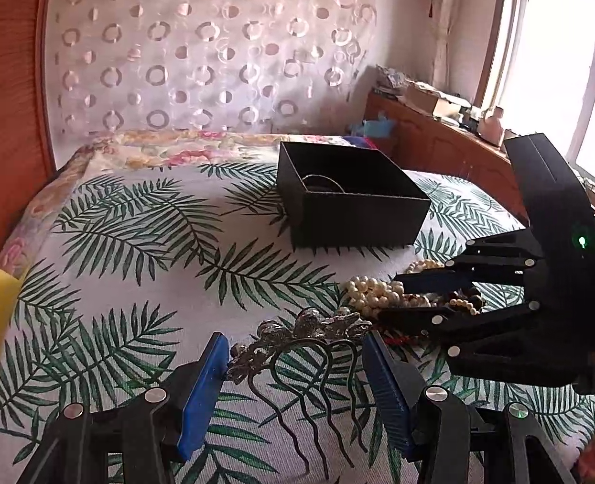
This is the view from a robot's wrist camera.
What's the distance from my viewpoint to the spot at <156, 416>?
6.0 cm
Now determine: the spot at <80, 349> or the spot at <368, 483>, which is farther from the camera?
The spot at <80, 349>
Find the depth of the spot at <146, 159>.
103.9 cm
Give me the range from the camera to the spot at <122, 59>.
139.9 cm
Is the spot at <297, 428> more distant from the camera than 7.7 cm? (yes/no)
Yes
